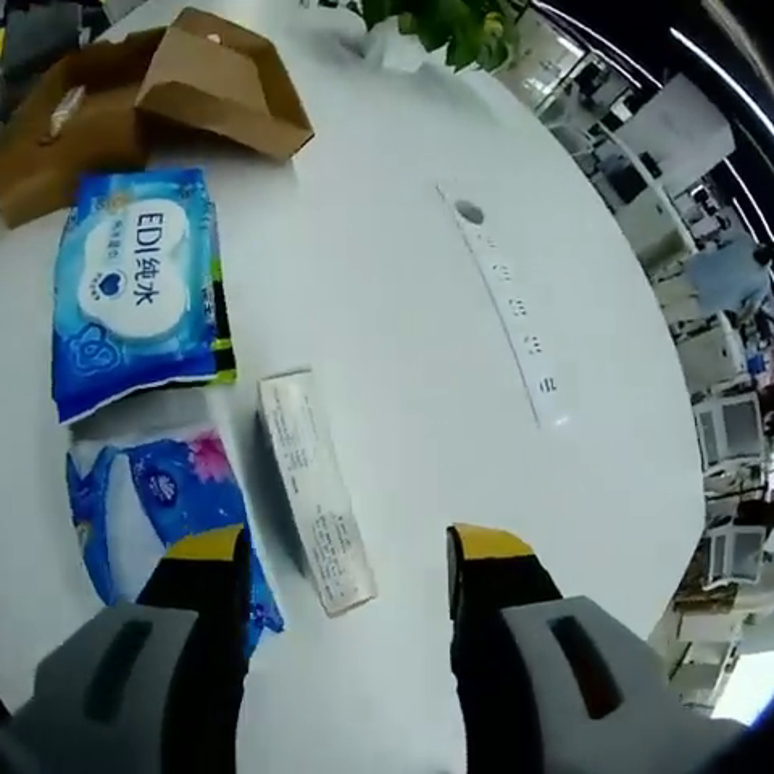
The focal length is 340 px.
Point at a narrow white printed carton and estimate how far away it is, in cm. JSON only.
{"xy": [315, 511], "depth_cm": 14.4}
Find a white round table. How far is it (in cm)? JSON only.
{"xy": [379, 308], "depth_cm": 26.1}
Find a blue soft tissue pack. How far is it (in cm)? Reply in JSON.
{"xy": [160, 516], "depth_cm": 12.6}
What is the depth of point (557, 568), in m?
0.24
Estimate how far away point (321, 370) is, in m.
0.23
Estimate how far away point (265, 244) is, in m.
0.25
